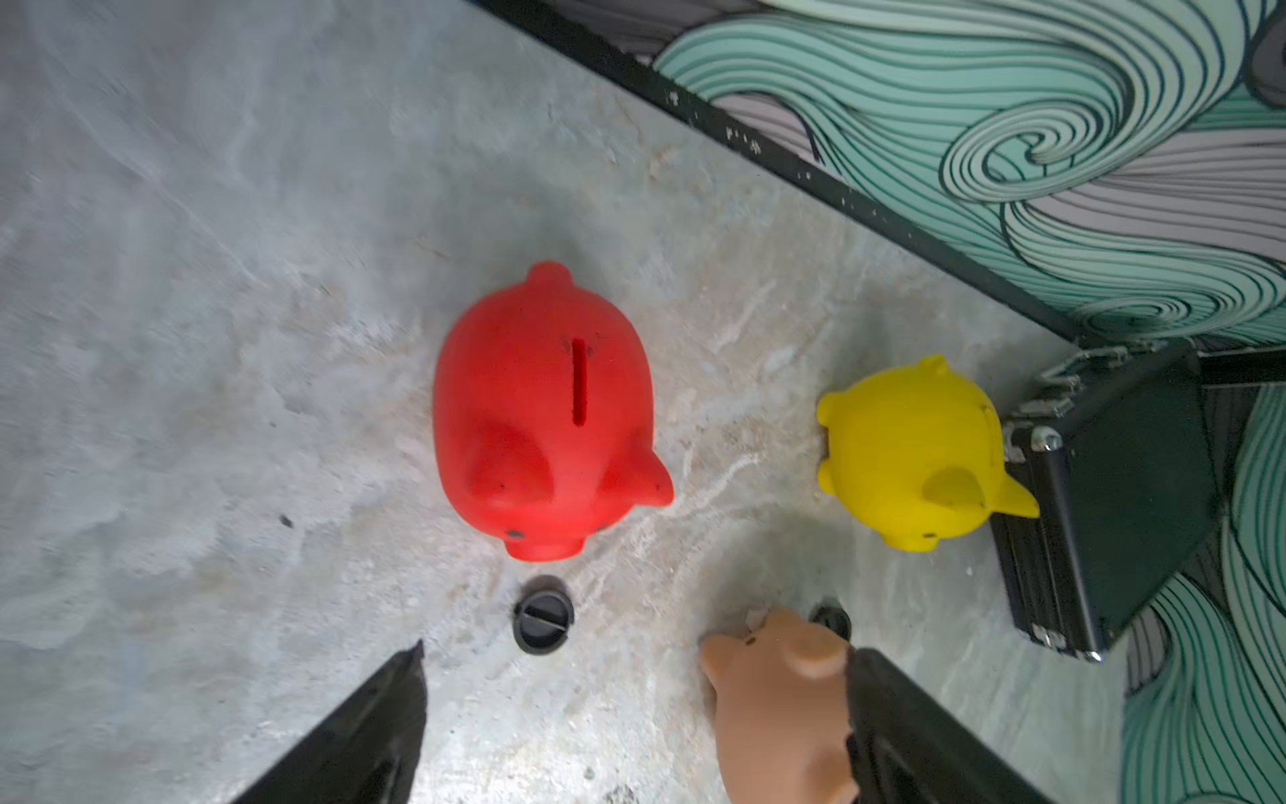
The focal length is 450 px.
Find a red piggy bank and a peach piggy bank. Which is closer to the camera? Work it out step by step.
Red piggy bank: pixel (542, 383), depth ≈ 17.8 cm
Peach piggy bank: pixel (774, 674), depth ≈ 25.5 cm
Depths: 17.8 < 25.5
Closer to the camera: red piggy bank
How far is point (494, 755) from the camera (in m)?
0.257
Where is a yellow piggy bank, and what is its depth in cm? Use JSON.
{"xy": [913, 470], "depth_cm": 27.8}
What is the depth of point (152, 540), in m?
0.205
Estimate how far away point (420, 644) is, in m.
0.244
